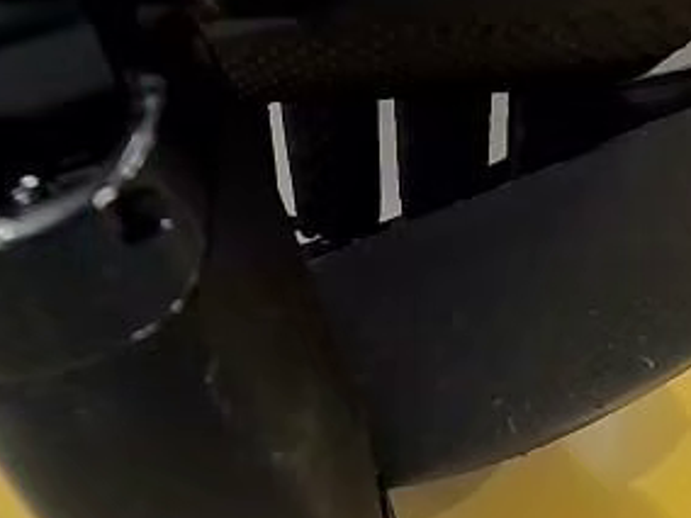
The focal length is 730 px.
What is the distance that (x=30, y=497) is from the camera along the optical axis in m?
0.066

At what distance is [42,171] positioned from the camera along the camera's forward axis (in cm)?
6.1

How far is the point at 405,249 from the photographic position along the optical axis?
0.246ft

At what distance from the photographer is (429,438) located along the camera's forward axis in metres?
0.079

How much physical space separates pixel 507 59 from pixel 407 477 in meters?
0.045

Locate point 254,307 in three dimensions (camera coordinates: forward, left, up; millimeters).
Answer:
(65, 8, -4)

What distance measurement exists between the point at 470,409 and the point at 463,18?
0.129ft

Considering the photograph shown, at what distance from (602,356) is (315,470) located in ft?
0.110

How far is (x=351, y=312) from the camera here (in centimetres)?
7.6

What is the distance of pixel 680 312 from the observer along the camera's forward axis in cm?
7.8

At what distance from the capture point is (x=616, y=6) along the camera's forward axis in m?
0.062

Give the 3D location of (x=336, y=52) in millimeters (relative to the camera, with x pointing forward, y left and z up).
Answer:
(67, 1, 18)

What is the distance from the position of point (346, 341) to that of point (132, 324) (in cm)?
2.5

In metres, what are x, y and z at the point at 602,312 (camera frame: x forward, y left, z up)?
(0.077, -0.027, -0.006)

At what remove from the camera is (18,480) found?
0.066 metres

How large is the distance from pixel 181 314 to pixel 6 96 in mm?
21

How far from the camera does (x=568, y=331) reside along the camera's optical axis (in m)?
0.077
